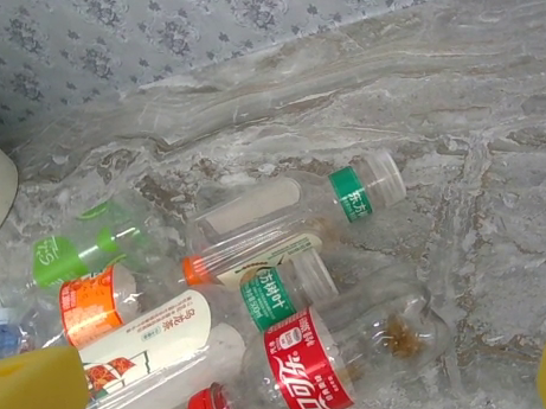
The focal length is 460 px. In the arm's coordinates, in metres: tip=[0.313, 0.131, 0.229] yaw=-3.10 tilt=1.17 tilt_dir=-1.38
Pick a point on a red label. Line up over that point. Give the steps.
Red label: at (312, 390)
Going straight down, the gripper lands: below the picture
Offset right in the picture ≈ -0.056 m
Offset up in the picture ≈ 0.045 m
Picture right, in the arm's axes = (cos(yaw), sin(yaw)) = (cos(-3.10), sin(-3.10)) = (-0.999, -0.042)
Picture up, in the arm's axes = (-sin(yaw), cos(yaw)) = (0.042, -0.999)
Move = offset right · picture right + offset up · picture up = -0.056 · (-0.999, -0.042) + 0.045 · (0.042, -0.999) = (0.058, -0.043) m
New position = tip + move = (0.313, 0.131) + (0.058, -0.043) = (0.371, 0.088) m
Length of the move = √(0.058² + (-0.043)²) = 0.072 m
Lined up already (within 0.02 m)? 0.072 ≥ 0.02, so no
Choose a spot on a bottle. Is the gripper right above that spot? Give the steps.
Bottle: at (294, 212)
Going straight down, the gripper lands: below the picture
Offset right in the picture ≈ -0.068 m
Offset up in the picture ≈ 0.172 m
Picture right, in the arm's axes = (cos(yaw), sin(yaw)) = (cos(-3.10), sin(-3.10)) = (-0.999, -0.042)
Picture up, in the arm's axes = (-sin(yaw), cos(yaw)) = (0.042, -0.999)
Move = offset right · picture right + offset up · picture up = -0.068 · (-0.999, -0.042) + 0.172 · (0.042, -0.999) = (0.075, -0.169) m
New position = tip + move = (0.313, 0.131) + (0.075, -0.169) = (0.388, -0.038) m
Length of the move = √(0.075² + (-0.169)²) = 0.185 m
Lined up (within 0.02 m)? 0.185 ≥ 0.02, so no
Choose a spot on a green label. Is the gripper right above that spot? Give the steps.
Green label: at (348, 189)
Going straight down, the gripper lands: below the picture
Offset right in the picture ≈ -0.026 m
Offset up in the picture ≈ 0.179 m
Picture right, in the arm's axes = (cos(yaw), sin(yaw)) = (cos(-3.10), sin(-3.10)) = (-0.999, -0.042)
Picture up, in the arm's axes = (-sin(yaw), cos(yaw)) = (0.042, -0.999)
Move = offset right · picture right + offset up · picture up = -0.026 · (-0.999, -0.042) + 0.179 · (0.042, -0.999) = (0.033, -0.178) m
New position = tip + move = (0.313, 0.131) + (0.033, -0.178) = (0.346, -0.047) m
Length of the move = √(0.033² + (-0.178)²) = 0.181 m
Lined up (within 0.02 m)? 0.181 ≥ 0.02, so no
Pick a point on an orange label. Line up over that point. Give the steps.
Orange label: at (90, 317)
Going straight down, the gripper lands: below the picture
Offset right in the picture ≈ -0.224 m
Offset up in the picture ≈ 0.115 m
Picture right, in the arm's axes = (cos(yaw), sin(yaw)) = (cos(-3.10), sin(-3.10)) = (-0.999, -0.042)
Picture up, in the arm's axes = (-sin(yaw), cos(yaw)) = (0.042, -0.999)
Move = offset right · picture right + offset up · picture up = -0.224 · (-0.999, -0.042) + 0.115 · (0.042, -0.999) = (0.229, -0.105) m
New position = tip + move = (0.313, 0.131) + (0.229, -0.105) = (0.542, 0.026) m
Length of the move = √(0.229² + (-0.105)²) = 0.252 m
Lined up already (within 0.02 m)? 0.252 ≥ 0.02, so no
